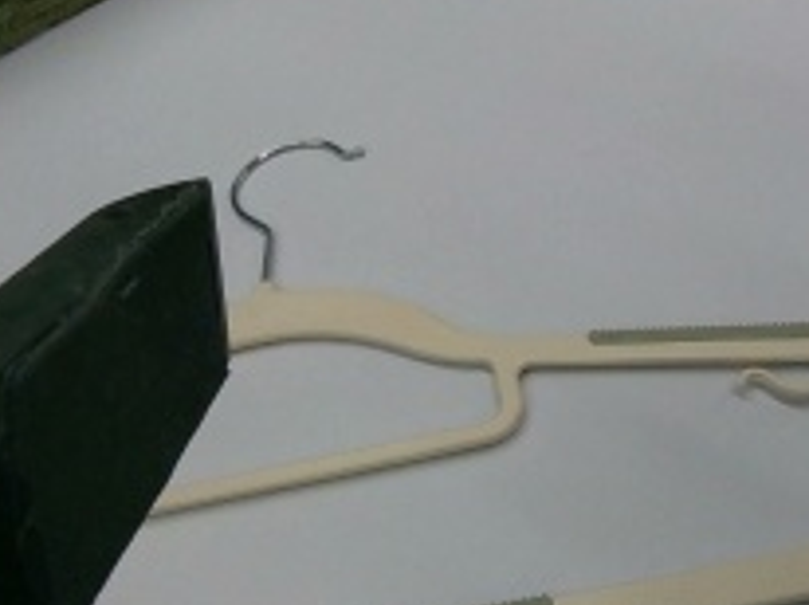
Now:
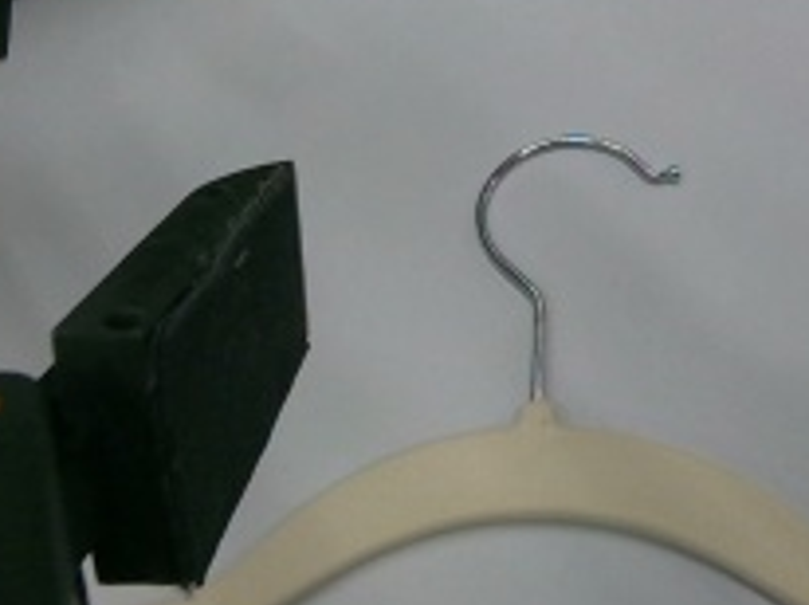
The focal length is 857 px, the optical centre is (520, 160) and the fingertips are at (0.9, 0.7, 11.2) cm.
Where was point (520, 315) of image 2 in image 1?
[258, 242]
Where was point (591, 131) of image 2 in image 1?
[308, 137]
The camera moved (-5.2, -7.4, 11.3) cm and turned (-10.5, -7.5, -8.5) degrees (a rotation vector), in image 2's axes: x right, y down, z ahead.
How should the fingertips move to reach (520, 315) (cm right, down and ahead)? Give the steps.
Match in image 1: (258, 242)
Lens distortion: small
With the camera's turn undone = (258, 242) rotated by (10.5, 7.5, 8.5) degrees = (378, 54)
Shift in y = 54 - 315 = -261 px
Pixels from centre = 54 - 160 = -106 px
Depth = (focal length × move down - pixels from centre × move ahead) / shift = (857 × (-7.4) - (-106) × 11.3) / (-261) = (-6341.8 - (-1197.8)) / (-261) = -5144 / (-261) = 19.7 cm
Right of the camera = (x - centre x) × depth / focal length = (520 - 520) × 19.7 / 857 = 0.0 cm
Down from the camera = (y - centre y) × depth / focal length = (315 - 160) × 19.7 / 857 = 3.6 cm
Offset = (right, down, depth) - fingertips = (0.0, 3.6, 19.7) - (0.9, 0.7, 11.2) = (-0.9, 2.9, 8.5) cm
If I closed now, would that point be between the fingertips? no
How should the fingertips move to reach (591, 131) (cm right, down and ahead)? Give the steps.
Match in image 1: (308, 137)
Lens distortion: small
With the camera's turn undone = (308, 137) rotated by (10.5, 7.5, 8.5) degrees = (437, -43)
Shift in y = -43 - 131 = -174 px
Pixels from centre = -43 - 160 = -203 px
Depth = (focal length × move down - pixels from centre × move ahead) / shift = (857 × (-7.4) - (-203) × 11.3) / (-174) = (-6341.8 - (-2293.9)) / (-174) = -4047.9 / (-174) = 23.3 cm
Right of the camera = (x - centre x) × depth / focal length = (591 - 520) × 23.3 / 857 = 1.9 cm
Down from the camera = (y - centre y) × depth / focal length = (131 - 160) × 23.3 / 857 = -0.8 cm
Offset = (right, down, depth) - fingertips = (1.9, -0.8, 23.3) - (0.9, 0.7, 11.2) = (1.0, -1.5, 12.1) cm
If I closed now, would that point be between the fingertips? no
